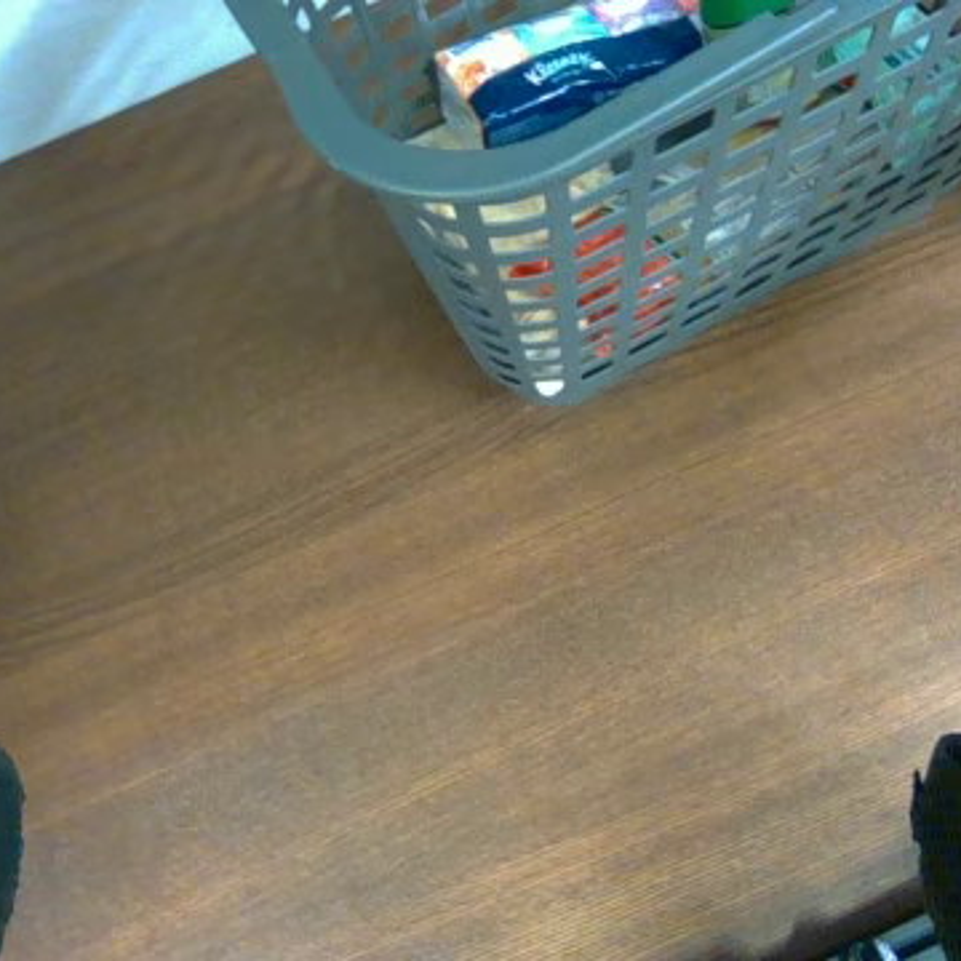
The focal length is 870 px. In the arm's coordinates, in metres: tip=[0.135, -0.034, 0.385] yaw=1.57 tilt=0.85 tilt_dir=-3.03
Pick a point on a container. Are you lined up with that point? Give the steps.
Container: pixel (599, 236)
Where the gripper would land if it went straight down: (593, 828)
Offset right in the picture ≈ 0.017 m
Offset up in the picture ≈ 0.228 m
Picture right, in the arm's axes = (cos(yaw), sin(yaw)) = (cos(1.57), sin(1.57)) = (0.001, 1.000)
Picture up, in the arm's axes = (-sin(yaw), cos(yaw)) = (-1.000, 0.001)
Move = offset right * picture right + offset up * picture up = 0.017 * (0.001, 1.000) + 0.228 * (-1.000, 0.001) = (-0.228, 0.017) m
New position = tip + move = (0.135, -0.034) + (-0.228, 0.017) = (-0.093, -0.017) m
Distance to move = sqrt((-0.228)^2 + 0.017^2) = 0.229 m
Lined up (within 0.02 m)? 0.229 >= 0.02, so no
